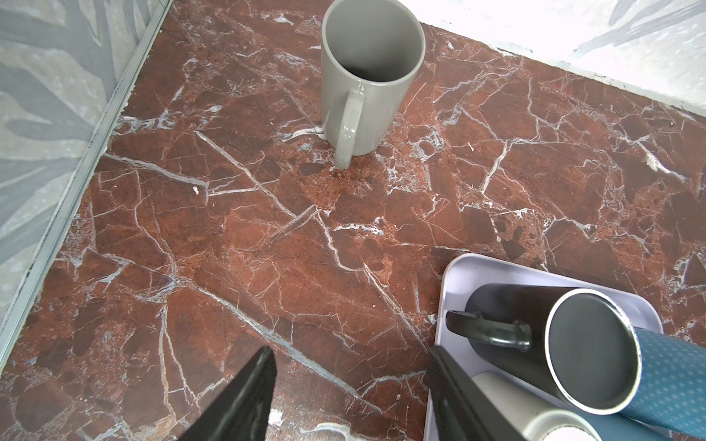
In the camera's image, would moving the handle near 501,334 straight to the left head it toward the matte grey mug near 373,46?
Answer: Yes.
If the gripper pulled the handle near 501,334 sideways toward itself, which way would the handle near 501,334 slide, right or left, from the camera's view?
Answer: Left.
